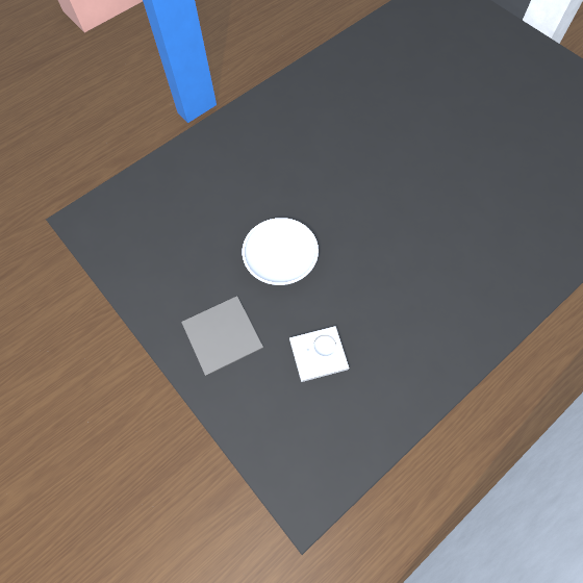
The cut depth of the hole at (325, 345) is 0.8 centimetres.
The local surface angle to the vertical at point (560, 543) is 0 degrees.
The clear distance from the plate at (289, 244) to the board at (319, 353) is 9.7 centimetres.
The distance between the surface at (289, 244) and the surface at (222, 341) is 22.6 centimetres.
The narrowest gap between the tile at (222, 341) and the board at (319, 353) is 4.7 centimetres.
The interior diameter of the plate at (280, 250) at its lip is 13.3 centimetres.
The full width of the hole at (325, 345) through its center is 3.9 centimetres.
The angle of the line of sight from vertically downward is 24 degrees.
